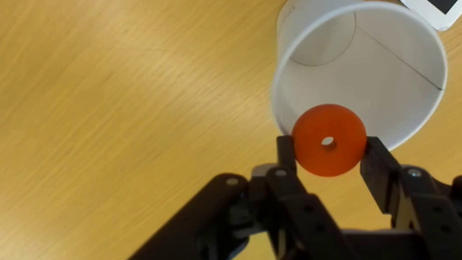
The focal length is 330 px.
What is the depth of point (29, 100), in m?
0.268
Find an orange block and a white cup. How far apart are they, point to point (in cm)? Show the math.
Orange block: pixel (331, 162), depth ≈ 16.2 cm
White cup: pixel (397, 40), depth ≈ 19.9 cm
Offset in the image plane ≈ 8.3 cm
Depth offset = 19.9 - 16.2 = 3.7 cm
Straight-line distance = √(offset in the image plane² + depth offset²) = √(8.3² + 3.7²) = 9.1 cm
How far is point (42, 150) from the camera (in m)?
0.296
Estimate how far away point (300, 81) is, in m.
0.255
